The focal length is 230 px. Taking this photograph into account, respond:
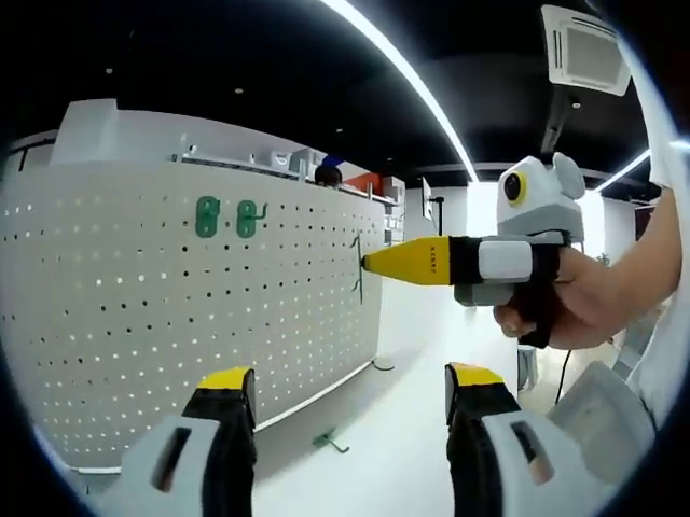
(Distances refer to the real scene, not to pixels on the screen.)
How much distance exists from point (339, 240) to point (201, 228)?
227 mm

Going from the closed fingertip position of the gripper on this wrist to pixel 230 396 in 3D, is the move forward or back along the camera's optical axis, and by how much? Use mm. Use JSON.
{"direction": "back", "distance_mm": 52}

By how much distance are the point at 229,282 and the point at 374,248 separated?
1.017 feet

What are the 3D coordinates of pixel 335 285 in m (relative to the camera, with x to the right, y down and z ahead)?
(-0.021, 0.039, 0.388)

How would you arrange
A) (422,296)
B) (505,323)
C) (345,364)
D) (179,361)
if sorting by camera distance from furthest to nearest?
(422,296) > (345,364) > (179,361) > (505,323)

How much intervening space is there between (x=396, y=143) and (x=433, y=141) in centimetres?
70.9

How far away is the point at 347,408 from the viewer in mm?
347

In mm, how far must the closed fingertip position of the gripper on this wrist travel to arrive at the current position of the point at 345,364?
349

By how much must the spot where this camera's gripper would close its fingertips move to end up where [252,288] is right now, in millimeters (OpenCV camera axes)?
(-115, -20, 140)

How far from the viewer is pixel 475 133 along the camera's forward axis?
9.780 ft

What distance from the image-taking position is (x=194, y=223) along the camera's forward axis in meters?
0.197

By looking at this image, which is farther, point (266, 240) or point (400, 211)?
point (400, 211)

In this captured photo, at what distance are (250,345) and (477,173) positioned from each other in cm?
596.3

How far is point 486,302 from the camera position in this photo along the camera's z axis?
0.123 metres

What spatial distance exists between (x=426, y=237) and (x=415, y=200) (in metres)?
5.720

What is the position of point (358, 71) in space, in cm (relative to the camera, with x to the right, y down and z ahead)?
(11.3, -209.7, 184.0)

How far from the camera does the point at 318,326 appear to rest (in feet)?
1.191

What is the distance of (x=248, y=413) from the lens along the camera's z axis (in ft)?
0.240

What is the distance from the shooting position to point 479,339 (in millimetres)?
607

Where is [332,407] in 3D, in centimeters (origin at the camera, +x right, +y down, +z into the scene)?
(-2.8, 25.8, 34.9)

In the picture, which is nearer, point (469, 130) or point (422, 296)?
point (422, 296)

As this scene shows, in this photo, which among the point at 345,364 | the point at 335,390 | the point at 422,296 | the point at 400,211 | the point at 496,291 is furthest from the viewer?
the point at 400,211

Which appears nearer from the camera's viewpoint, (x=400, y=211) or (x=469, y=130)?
(x=469, y=130)

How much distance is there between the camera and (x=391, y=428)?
294 millimetres

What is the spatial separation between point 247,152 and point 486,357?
3125 mm

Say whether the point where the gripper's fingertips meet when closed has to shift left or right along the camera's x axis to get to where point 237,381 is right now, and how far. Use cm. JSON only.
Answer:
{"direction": "left", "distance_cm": 4.7}

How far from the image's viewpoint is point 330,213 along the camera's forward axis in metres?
0.360
